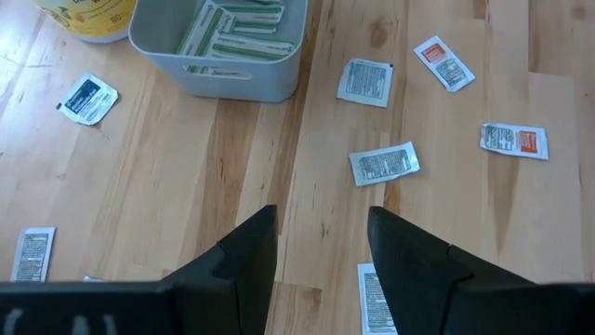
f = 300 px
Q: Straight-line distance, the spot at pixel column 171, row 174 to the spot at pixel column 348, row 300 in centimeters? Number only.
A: 20.0
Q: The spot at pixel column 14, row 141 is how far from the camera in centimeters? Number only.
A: 30.4
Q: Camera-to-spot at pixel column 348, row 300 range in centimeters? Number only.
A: 25.8
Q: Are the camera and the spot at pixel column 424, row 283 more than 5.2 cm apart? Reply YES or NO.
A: YES
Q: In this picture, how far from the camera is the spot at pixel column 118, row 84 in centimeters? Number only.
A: 31.7
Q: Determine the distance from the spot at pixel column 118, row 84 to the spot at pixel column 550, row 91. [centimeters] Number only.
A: 44.4
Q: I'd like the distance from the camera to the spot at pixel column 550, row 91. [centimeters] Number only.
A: 29.8
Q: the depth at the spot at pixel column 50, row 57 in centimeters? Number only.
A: 32.8
